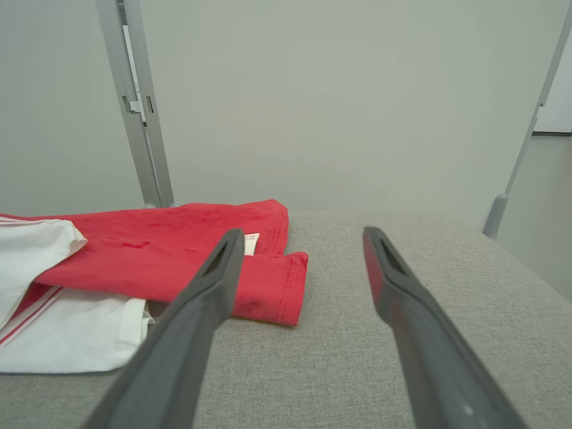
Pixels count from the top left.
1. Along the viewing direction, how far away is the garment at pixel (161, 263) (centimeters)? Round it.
It's roughly 28 centimeters from the lens.
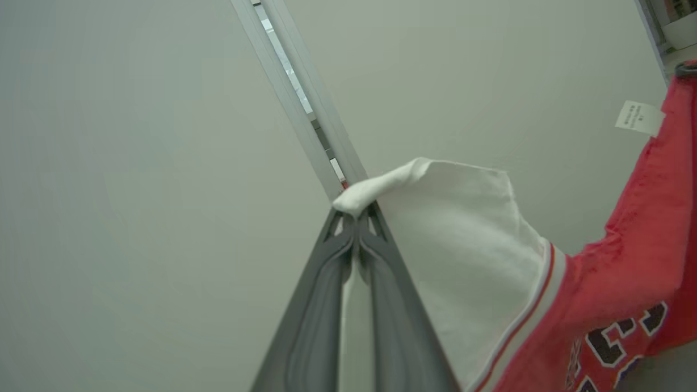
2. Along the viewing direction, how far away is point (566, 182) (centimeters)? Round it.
It's roughly 60 centimeters from the lens.
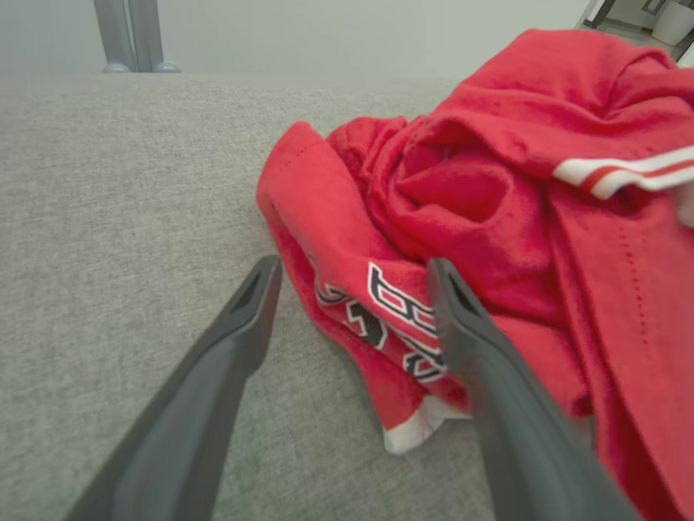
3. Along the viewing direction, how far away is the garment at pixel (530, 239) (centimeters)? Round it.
It's roughly 10 centimeters from the lens.
